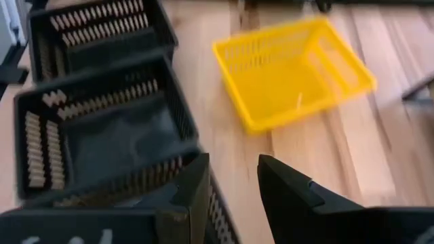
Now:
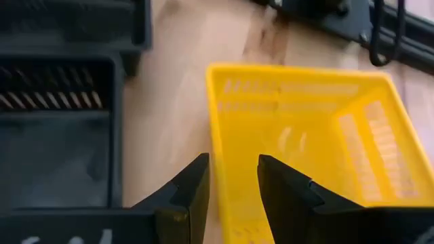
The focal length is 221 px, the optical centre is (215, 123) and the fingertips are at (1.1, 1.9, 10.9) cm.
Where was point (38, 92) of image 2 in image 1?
[121, 89]
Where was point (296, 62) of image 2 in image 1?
[268, 26]
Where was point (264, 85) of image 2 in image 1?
[251, 47]
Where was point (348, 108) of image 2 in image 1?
[309, 46]
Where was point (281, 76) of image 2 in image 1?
[260, 38]
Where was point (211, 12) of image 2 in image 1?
[202, 15]
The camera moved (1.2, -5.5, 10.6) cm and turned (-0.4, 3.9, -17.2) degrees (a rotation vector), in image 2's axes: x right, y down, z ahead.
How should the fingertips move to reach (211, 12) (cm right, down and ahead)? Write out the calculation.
Match in image 1: (202, 15)
Lens distortion: small
Corrected for the turn = (202, 15) rotated by (0.4, -3.9, 17.2) degrees = (220, 12)
Shift in x = 220 - 211 = 9 px, too small to triangulate
Depth ~ 23.6 cm
Right of the camera = (x - centre x) * depth / focal length = (211 - 215) * 23.6 / 221 = -0.4 cm
Down from the camera = (y - centre y) * depth / focal length = (12 - 123) * 23.6 / 221 = -11.9 cm
From the fingertips = (right, down, depth) - fingertips = (-0.4, -11.9, 23.6) - (1.1, 1.9, 10.9) = (-1.5, -13.8, 12.7) cm
Is that point where the fingertips would close? no
